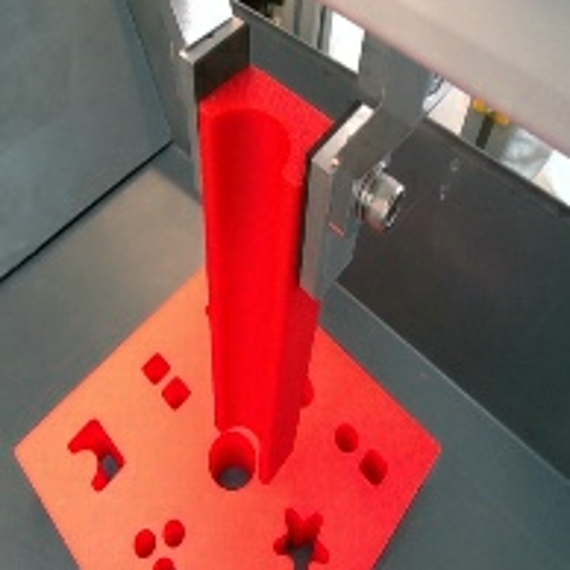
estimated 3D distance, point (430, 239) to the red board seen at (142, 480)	27.8cm
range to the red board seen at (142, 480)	31.5cm
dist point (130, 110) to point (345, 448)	39.2cm
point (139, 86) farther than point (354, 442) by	20.0cm
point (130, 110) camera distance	54.6cm
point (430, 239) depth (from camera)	40.8cm
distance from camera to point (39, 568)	32.3cm
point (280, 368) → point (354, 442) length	20.1cm
